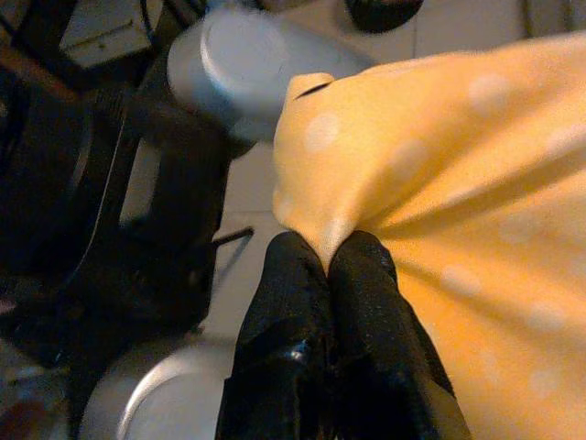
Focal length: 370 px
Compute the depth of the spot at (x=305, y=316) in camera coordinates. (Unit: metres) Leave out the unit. 0.061
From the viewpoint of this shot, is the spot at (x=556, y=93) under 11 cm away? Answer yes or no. yes
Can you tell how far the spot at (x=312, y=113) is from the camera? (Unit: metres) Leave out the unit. 0.094
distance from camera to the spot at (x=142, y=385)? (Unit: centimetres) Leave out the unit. 20.5
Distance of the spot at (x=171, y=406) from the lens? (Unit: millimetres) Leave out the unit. 197
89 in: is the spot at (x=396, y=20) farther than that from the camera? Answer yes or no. no
